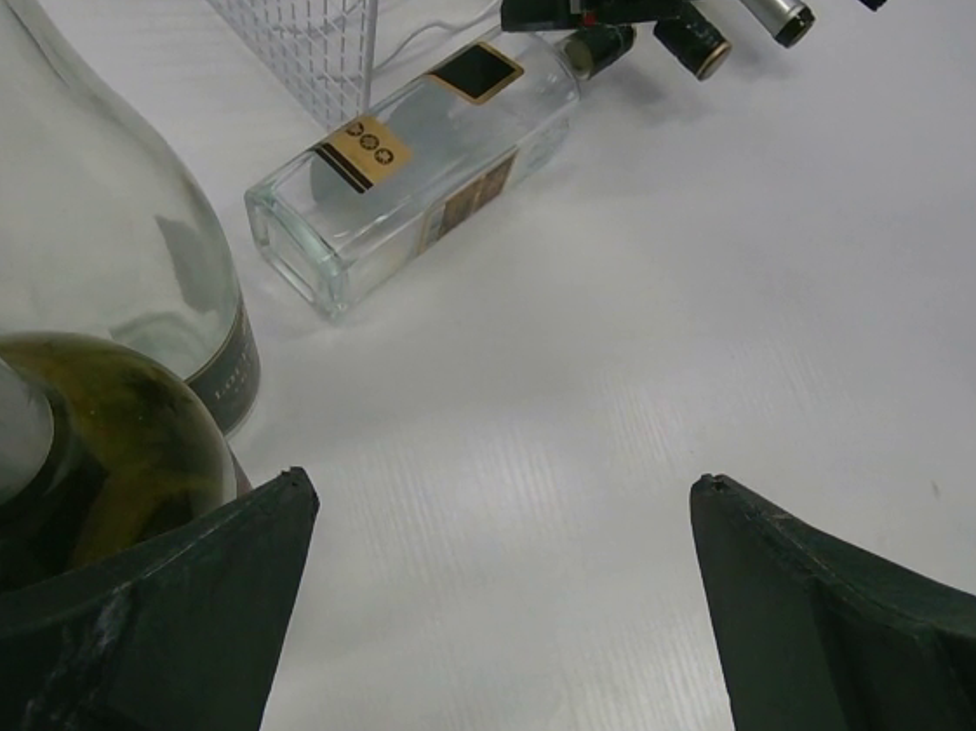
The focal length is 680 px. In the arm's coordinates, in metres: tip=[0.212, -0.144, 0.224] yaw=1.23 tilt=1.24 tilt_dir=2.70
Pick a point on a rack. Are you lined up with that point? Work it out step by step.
Rack: pixel (327, 44)
Where the gripper would land if lowered vertically: (404, 581)
Offset right in the picture ≈ -0.063 m
Offset up in the picture ≈ 0.265 m
Picture right, in the arm's axes = (cos(yaw), sin(yaw)) = (cos(1.23), sin(1.23)) = (0.334, 0.942)
Picture up, in the arm's axes = (-sin(yaw), cos(yaw)) = (-0.942, 0.334)
Move = offset right × picture right + offset up × picture up = -0.063 × (0.334, 0.942) + 0.265 × (-0.942, 0.334) = (-0.271, 0.029) m
Target = tip + move = (0.212, -0.144) + (-0.271, 0.029) = (-0.059, -0.115) m
Length of the move = √((-0.271)² + 0.029²) = 0.273 m
Lined up (within 0.02 m)? 0.273 ≥ 0.02, so no
